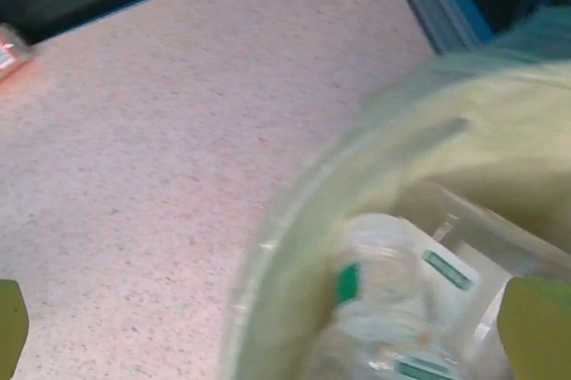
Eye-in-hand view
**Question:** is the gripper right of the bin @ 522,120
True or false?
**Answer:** False

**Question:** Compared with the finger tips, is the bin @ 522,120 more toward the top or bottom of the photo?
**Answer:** Top

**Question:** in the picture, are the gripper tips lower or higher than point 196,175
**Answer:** Lower

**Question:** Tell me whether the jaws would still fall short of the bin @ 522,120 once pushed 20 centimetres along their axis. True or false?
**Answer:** False

